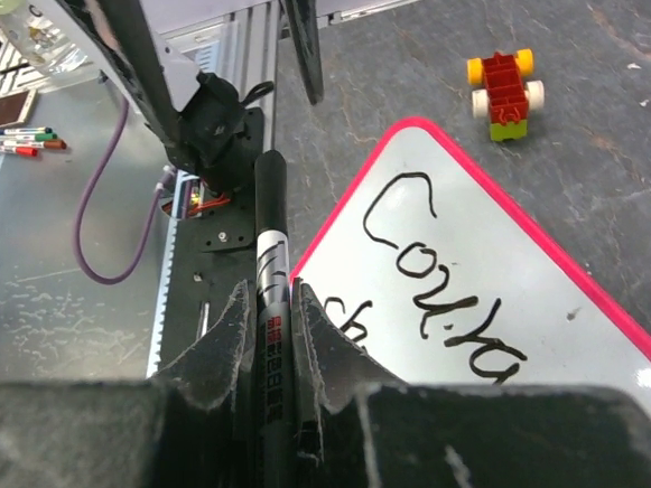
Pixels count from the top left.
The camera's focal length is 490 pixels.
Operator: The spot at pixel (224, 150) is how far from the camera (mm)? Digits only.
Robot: 501
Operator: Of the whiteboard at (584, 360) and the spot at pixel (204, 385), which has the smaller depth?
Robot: spot at pixel (204, 385)
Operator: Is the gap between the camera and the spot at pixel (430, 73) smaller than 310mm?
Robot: no
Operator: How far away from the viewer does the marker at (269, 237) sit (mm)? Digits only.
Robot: 155
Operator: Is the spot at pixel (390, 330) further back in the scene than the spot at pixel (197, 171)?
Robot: no
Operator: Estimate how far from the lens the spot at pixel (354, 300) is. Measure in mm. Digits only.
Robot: 318
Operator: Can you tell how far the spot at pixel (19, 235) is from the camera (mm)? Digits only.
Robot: 643
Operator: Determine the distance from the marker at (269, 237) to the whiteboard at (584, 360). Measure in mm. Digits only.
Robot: 151
